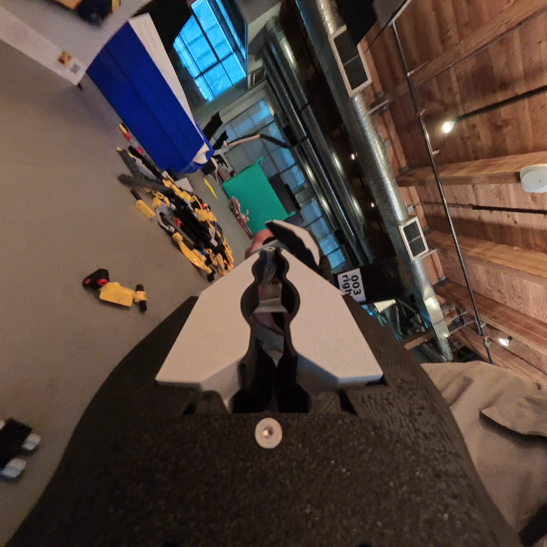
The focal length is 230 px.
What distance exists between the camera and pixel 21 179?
15.3cm

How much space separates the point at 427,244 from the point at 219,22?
619.8 cm

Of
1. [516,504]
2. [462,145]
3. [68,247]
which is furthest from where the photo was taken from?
[462,145]

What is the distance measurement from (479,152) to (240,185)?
317.6 cm

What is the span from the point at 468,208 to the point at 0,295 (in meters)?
4.500

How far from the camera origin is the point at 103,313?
0.504ft

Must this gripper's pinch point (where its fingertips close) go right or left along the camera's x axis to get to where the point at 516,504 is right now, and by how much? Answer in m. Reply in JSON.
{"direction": "right", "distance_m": 0.272}

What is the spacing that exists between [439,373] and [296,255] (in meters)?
0.403

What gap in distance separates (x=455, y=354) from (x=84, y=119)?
6.131 meters

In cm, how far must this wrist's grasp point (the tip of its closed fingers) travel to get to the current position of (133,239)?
16.5

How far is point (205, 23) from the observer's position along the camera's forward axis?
4.891m

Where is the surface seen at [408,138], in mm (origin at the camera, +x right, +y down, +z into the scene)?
(2129, -2129, 3622)

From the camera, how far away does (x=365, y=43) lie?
3328mm

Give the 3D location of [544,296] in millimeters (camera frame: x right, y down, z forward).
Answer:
(3446, 292, 2917)

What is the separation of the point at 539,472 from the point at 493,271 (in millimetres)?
4316

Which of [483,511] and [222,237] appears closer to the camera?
[483,511]

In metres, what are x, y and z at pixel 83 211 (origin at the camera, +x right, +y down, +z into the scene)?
(-0.157, -0.051, 0.190)

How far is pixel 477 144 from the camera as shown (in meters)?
2.756

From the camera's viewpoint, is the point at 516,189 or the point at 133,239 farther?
the point at 516,189

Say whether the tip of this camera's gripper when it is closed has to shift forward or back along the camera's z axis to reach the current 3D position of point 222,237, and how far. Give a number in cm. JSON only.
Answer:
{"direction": "forward", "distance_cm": 29.9}

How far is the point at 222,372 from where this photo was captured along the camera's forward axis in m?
0.066

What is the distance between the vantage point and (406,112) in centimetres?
337.9

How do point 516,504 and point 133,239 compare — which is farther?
point 516,504

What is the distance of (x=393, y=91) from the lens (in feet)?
9.899

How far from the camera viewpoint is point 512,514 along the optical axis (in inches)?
9.90

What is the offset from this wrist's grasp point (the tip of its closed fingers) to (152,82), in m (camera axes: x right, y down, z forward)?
(-0.201, -0.304, 0.230)

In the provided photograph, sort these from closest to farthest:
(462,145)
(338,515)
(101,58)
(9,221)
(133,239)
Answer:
(338,515), (9,221), (133,239), (101,58), (462,145)
